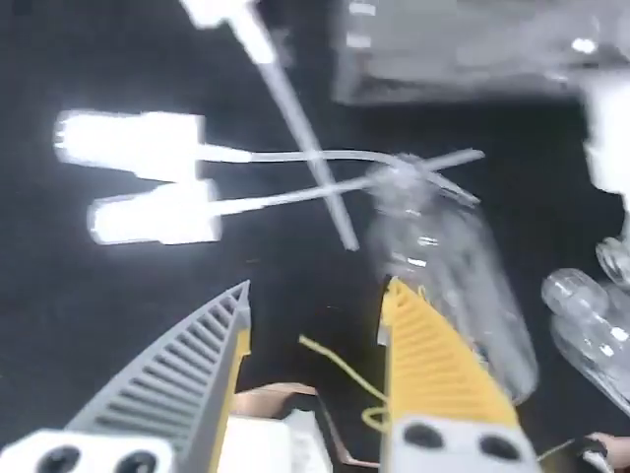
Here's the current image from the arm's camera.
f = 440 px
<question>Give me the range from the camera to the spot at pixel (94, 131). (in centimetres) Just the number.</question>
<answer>19.2</answer>
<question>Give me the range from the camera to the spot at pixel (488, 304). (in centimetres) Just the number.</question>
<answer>21.8</answer>
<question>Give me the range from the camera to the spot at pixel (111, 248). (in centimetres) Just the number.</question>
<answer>20.8</answer>
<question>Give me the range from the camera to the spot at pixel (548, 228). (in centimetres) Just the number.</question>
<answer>20.7</answer>
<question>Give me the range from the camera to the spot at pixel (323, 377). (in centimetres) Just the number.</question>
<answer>23.2</answer>
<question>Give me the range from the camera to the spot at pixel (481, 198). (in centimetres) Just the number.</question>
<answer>20.2</answer>
